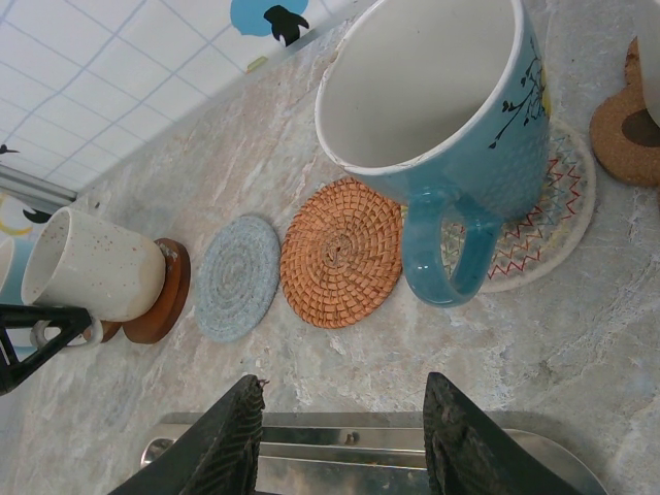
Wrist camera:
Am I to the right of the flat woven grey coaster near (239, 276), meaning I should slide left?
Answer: Yes.
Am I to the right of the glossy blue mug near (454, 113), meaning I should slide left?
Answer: No.
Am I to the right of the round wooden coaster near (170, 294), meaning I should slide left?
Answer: Yes.
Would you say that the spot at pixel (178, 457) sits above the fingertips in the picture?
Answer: No.
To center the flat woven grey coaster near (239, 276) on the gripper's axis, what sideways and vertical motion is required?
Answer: Shift 3.3 in left and 3.7 in down.
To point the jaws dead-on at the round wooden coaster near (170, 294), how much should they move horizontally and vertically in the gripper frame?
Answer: Move the gripper 6.3 in left and 5.3 in down.
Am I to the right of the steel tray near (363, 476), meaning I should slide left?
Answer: No.
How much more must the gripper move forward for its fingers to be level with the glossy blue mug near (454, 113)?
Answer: 5.4 in.
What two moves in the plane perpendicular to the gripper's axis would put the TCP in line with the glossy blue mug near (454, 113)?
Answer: To line the gripper up with the glossy blue mug near (454, 113) in its own frame, it should move 2.2 in right and 1.8 in up.
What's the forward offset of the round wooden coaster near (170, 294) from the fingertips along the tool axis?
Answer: Around 9.9 in forward.
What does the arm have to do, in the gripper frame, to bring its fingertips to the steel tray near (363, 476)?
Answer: The TCP reaches the steel tray near (363, 476) after a tool-frame translation of 0.5 in right, 5.5 in down and 3.0 in forward.
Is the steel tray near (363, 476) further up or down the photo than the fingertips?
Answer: The steel tray near (363, 476) is further down in the photo.
